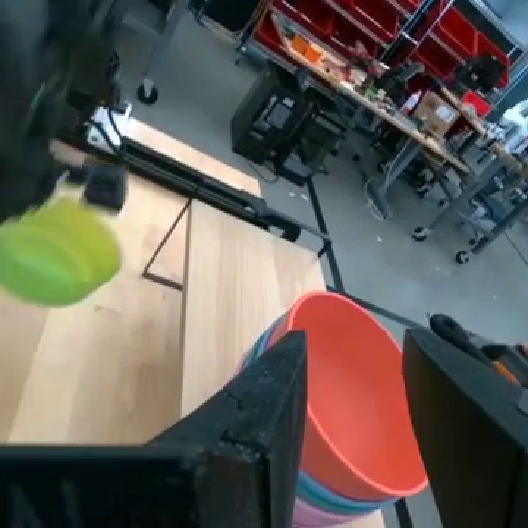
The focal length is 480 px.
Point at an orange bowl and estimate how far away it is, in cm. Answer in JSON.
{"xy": [355, 373], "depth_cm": 36.5}
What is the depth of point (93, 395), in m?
0.50
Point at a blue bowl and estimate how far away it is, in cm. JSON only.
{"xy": [313, 492], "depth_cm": 28.1}
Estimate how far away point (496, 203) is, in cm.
428.0
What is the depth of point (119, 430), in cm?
49.0
